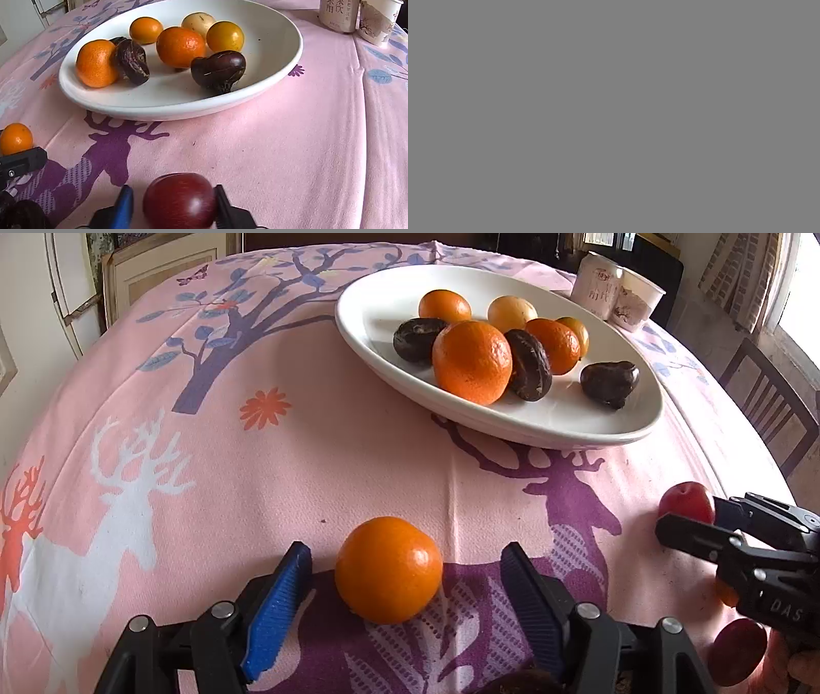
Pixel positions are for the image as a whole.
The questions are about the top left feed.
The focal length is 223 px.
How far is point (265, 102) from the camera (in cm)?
17.0
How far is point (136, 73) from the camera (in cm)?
18.1
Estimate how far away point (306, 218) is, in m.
0.10
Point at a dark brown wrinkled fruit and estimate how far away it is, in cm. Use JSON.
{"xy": [28, 226], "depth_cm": 11.3}
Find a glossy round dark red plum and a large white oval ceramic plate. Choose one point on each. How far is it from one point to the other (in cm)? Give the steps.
Glossy round dark red plum: pixel (180, 208), depth ≈ 9.6 cm
Large white oval ceramic plate: pixel (277, 33), depth ≈ 20.7 cm
Offset in the image plane ≈ 18.1 cm
Depth offset = 20.7 - 9.6 = 11.1 cm
Total distance = sqrt(offset in the image plane^2 + depth offset^2) = sqrt(18.1^2 + 11.1^2) = 21.2 cm
